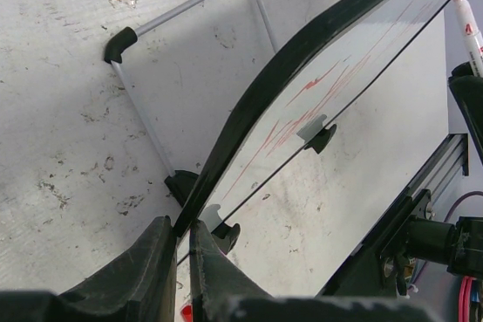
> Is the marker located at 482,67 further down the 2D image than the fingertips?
Nope.
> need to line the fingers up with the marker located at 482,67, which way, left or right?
Right.
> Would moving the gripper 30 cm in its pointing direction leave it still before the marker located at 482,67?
Nope.
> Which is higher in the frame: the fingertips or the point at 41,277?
The fingertips.
